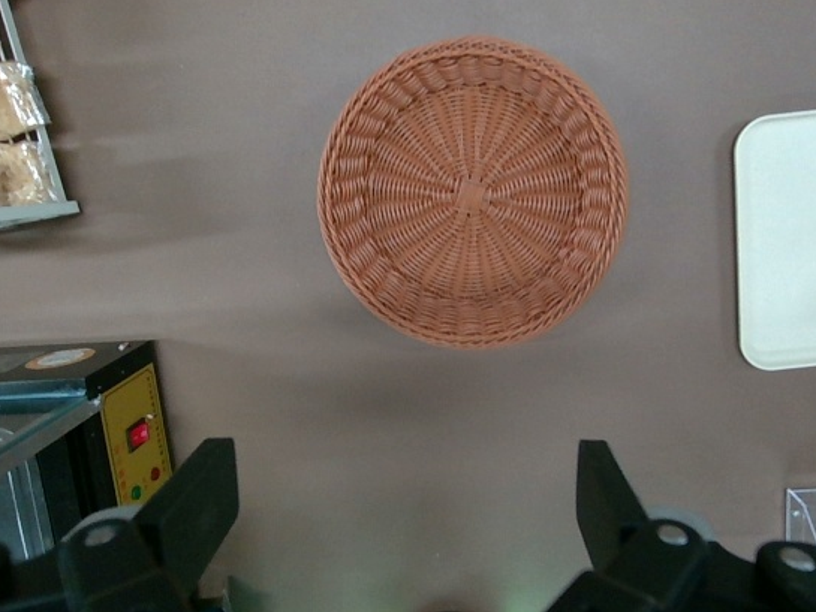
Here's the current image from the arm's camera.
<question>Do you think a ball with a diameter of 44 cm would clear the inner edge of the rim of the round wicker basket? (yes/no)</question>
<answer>no</answer>
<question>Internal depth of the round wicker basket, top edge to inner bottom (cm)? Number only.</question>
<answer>5</answer>
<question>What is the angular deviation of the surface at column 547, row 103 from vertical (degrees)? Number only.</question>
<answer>34</answer>
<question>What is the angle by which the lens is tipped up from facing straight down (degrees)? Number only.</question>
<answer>16</answer>
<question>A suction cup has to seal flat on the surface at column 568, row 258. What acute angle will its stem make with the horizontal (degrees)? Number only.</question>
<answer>42</answer>
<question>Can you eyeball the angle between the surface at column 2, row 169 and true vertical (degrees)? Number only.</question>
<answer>79</answer>
